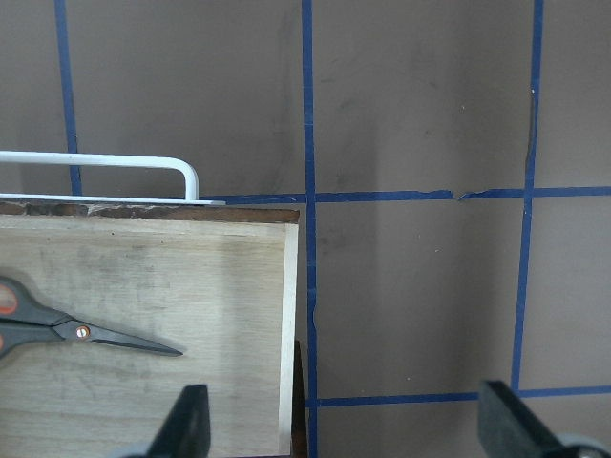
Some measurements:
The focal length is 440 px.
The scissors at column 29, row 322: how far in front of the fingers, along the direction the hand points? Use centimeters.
18.7
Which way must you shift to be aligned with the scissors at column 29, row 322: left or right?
left
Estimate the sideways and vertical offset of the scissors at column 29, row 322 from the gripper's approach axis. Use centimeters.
left: 23.6, down: 3.5
